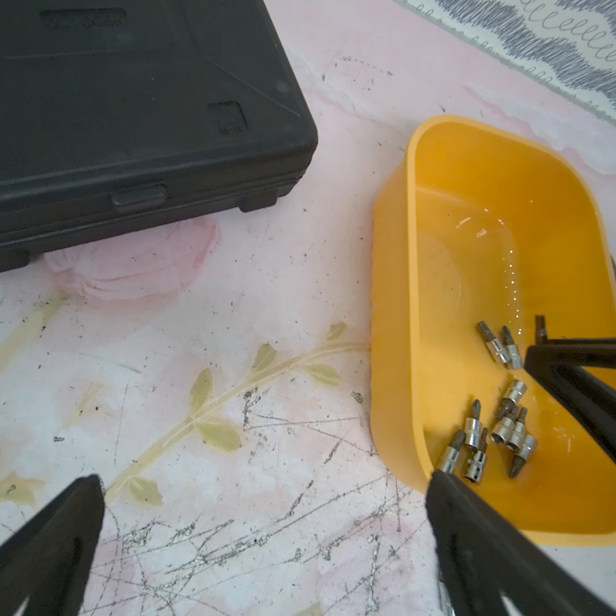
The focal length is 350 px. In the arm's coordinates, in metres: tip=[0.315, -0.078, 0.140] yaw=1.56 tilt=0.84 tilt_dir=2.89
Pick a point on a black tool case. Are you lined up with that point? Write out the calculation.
Black tool case: pixel (36, 127)
Going straight down, the gripper lands at: (213, 460)
Offset right in the image ≈ -0.100 m
Offset up in the image ≈ 0.143 m
Image right, in the arm's axes = (cos(yaw), sin(yaw)) = (cos(1.56), sin(1.56)) = (0.011, 1.000)
Image up, in the arm's axes = (-sin(yaw), cos(yaw)) = (-1.000, 0.011)
Move = offset right × image right + offset up × image up = -0.100 × (0.011, 1.000) + 0.143 × (-1.000, 0.011) = (-0.144, -0.098) m
New position = tip + move = (0.315, -0.078) + (-0.144, -0.098) = (0.171, -0.176) m
Distance to move = √((-0.144)² + (-0.098)²) = 0.174 m
Lined up (within 0.02 m)? 0.174 ≥ 0.02, so no
